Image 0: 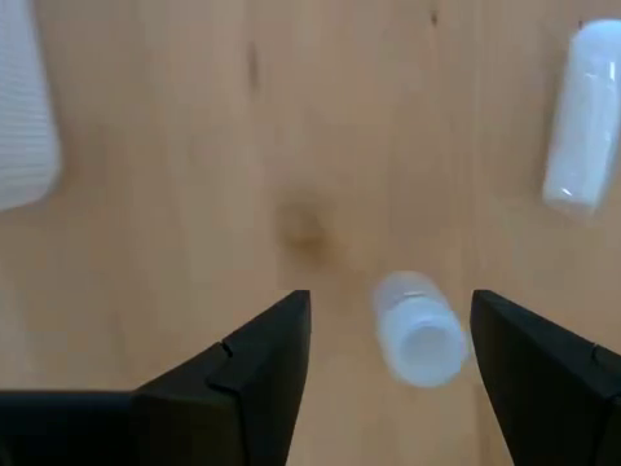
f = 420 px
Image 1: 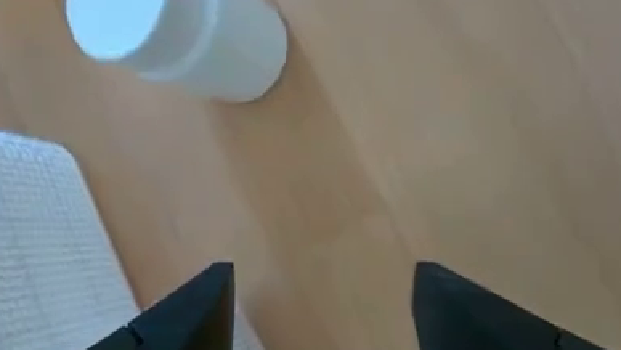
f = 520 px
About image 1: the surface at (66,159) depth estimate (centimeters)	23.3
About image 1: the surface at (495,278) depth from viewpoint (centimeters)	17.2
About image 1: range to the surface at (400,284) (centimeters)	18.3
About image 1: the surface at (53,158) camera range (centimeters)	22.7
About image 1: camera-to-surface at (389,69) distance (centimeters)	18.9
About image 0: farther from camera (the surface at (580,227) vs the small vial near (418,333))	surface at (580,227)
